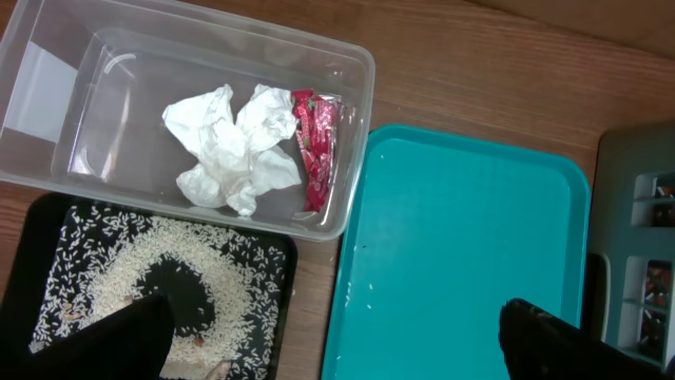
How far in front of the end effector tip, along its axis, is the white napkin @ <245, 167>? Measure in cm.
26.5 centimeters

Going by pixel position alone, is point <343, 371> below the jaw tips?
yes

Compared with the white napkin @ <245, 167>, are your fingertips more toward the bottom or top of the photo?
bottom

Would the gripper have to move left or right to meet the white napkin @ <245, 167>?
left

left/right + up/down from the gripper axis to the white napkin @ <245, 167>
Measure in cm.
9.8 centimeters left, 6.4 centimeters down

